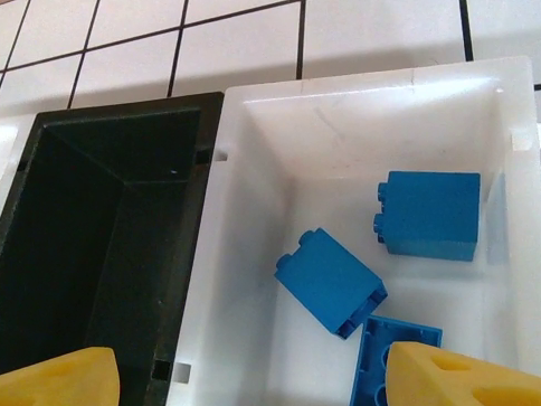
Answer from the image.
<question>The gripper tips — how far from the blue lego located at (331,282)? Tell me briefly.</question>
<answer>That's about 11 cm.</answer>
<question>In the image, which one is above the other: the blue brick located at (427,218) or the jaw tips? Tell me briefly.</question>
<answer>The blue brick located at (427,218) appears above the jaw tips in the image.</answer>
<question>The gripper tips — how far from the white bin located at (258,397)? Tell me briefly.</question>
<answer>That's about 13 cm.</answer>
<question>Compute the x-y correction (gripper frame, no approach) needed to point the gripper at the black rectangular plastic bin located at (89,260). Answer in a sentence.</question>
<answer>It's 10 cm to the left and 8 cm down in the gripper's frame.</answer>
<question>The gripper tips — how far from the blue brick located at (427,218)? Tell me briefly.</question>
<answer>That's about 13 cm.</answer>
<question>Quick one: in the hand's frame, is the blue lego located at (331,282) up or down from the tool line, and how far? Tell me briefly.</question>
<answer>Move the gripper 5 cm down.</answer>
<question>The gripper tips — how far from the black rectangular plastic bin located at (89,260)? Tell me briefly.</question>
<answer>That's about 21 cm.</answer>
